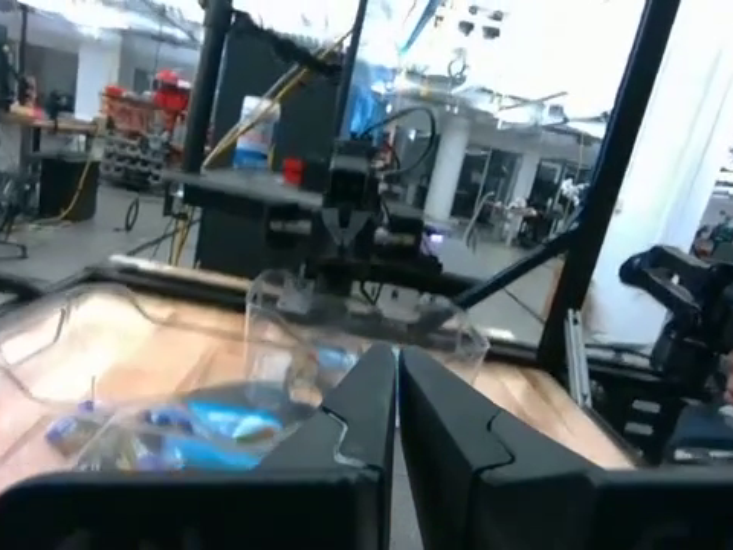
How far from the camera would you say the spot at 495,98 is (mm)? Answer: 3997
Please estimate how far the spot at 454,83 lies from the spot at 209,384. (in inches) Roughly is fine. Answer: 158
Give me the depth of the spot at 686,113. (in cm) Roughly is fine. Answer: 338
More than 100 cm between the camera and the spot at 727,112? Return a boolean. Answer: true
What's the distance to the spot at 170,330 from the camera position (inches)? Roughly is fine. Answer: 21
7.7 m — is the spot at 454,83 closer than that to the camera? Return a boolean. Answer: true
